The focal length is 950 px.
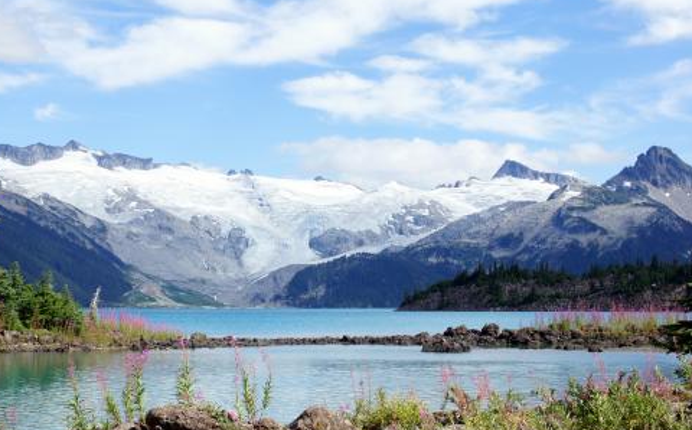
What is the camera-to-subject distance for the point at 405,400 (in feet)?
78.8

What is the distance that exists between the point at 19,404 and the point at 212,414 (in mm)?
18077

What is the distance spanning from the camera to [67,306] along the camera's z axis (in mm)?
77782

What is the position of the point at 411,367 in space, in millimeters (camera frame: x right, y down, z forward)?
(3825, 8864, 55679)

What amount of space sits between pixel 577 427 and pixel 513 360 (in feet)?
136

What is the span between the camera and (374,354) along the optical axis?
72.0 m

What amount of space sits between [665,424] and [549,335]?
192ft

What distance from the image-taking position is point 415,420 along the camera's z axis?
855 inches

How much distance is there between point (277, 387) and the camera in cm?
4144

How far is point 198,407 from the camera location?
19.3 meters

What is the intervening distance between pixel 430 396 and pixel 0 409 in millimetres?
15410

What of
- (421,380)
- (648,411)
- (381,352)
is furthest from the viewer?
(381,352)

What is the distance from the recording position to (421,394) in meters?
36.9

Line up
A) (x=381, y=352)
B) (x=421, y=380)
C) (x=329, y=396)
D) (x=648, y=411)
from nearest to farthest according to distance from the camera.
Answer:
(x=648, y=411)
(x=329, y=396)
(x=421, y=380)
(x=381, y=352)

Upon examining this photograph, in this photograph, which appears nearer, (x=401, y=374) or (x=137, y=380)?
(x=137, y=380)

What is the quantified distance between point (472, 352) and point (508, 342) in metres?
8.16

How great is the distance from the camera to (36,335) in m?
72.0

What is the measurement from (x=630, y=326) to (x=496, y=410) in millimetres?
56487

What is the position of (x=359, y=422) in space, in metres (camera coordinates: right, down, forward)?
(0.32, 4.86, 22.45)

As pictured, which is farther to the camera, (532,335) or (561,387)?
(532,335)

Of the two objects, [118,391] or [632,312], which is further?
[632,312]

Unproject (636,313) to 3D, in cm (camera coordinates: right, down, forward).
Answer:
(2320, 789, 7614)

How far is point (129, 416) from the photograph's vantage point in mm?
19456
